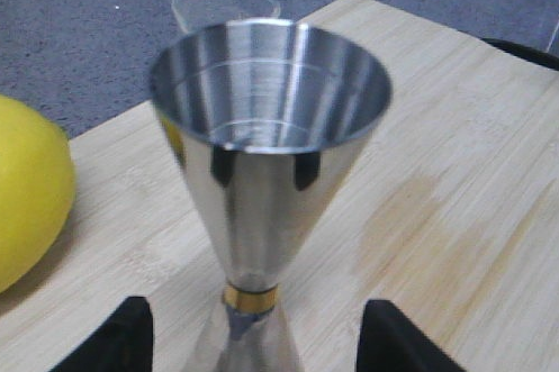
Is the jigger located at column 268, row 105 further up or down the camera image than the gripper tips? up
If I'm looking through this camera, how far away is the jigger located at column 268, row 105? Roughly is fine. approximately 12 centimeters
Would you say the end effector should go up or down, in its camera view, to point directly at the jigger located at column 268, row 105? up
